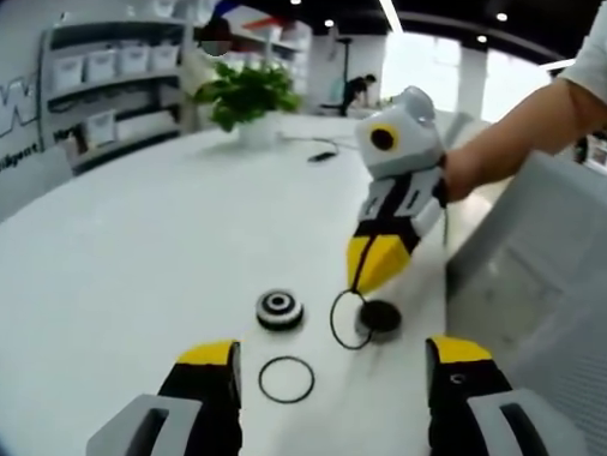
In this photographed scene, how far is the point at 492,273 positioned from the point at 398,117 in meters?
0.199

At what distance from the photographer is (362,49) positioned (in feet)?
13.284

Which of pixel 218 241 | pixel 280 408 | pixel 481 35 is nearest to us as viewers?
pixel 280 408

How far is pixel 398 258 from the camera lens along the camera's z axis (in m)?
0.178

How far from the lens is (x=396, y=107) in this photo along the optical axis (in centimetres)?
20.1

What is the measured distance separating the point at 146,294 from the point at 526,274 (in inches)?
15.91

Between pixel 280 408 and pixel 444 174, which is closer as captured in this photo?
pixel 280 408

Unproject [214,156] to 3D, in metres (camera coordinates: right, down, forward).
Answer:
(-0.288, -0.224, 0.759)

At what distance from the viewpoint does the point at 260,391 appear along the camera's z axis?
0.539 feet

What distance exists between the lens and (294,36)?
3.380 m

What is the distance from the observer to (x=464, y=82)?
11.448 feet

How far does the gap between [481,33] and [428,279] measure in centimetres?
520.8

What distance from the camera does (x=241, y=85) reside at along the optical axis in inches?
27.81

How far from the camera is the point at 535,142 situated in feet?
0.653

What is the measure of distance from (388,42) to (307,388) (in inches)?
213.69

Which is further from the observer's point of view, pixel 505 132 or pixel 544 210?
pixel 505 132

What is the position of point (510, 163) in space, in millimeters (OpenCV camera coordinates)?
(251, -79, 230)
